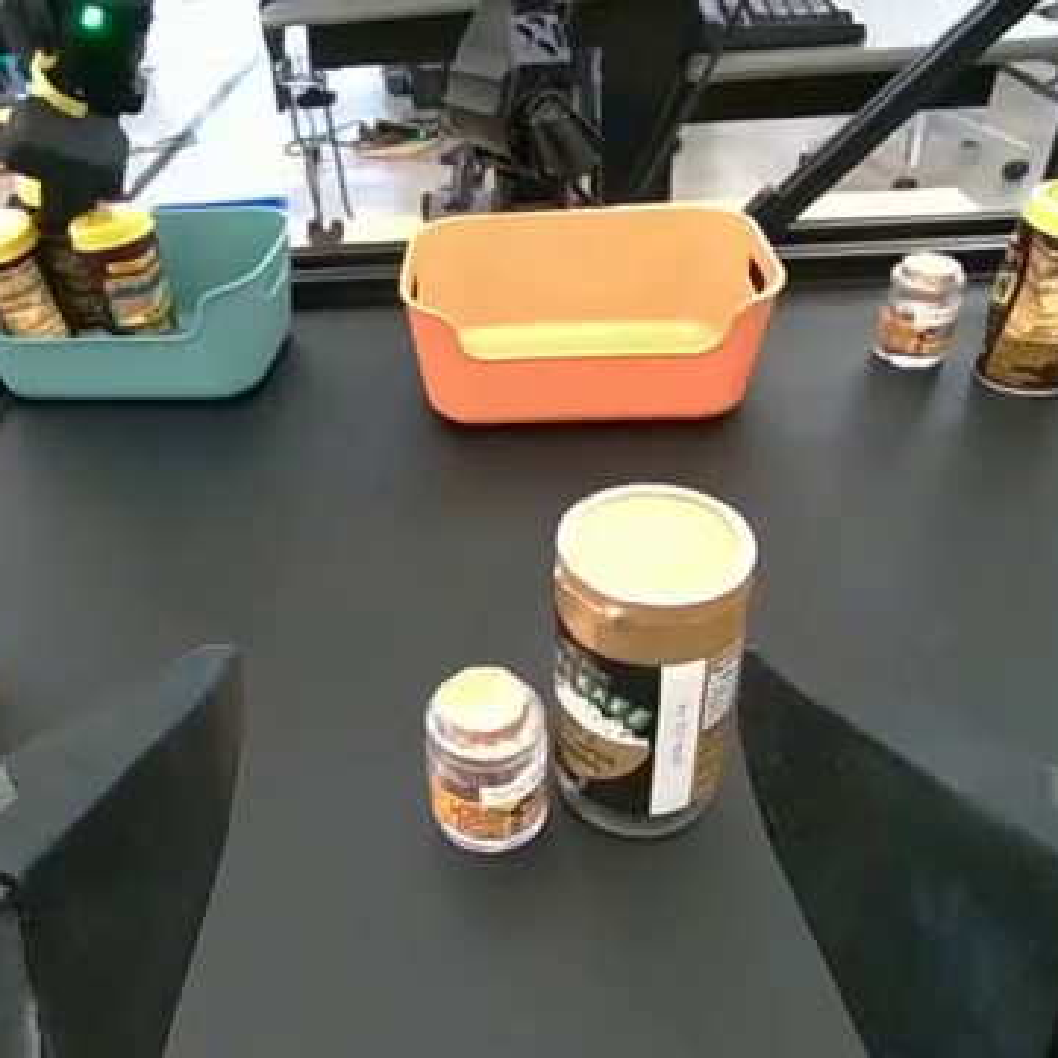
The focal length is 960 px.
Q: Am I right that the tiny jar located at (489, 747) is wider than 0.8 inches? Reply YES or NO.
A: YES
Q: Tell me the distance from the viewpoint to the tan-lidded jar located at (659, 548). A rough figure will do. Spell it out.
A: eleven inches
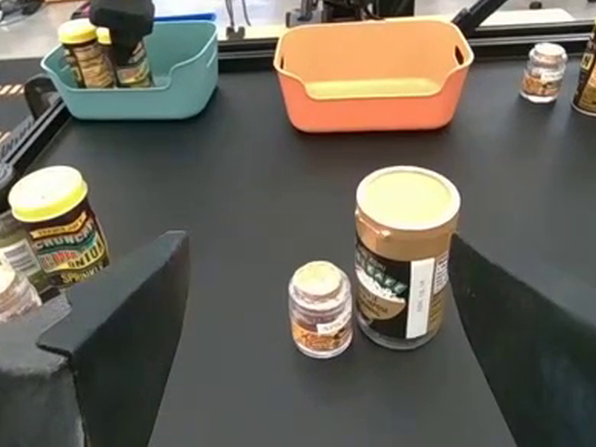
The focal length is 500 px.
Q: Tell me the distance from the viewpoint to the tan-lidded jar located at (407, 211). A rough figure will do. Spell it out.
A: eleven inches
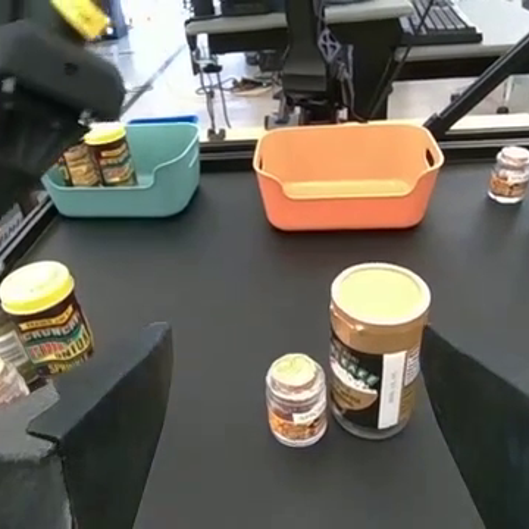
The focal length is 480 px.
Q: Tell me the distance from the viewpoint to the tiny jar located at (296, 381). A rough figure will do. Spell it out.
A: twelve inches
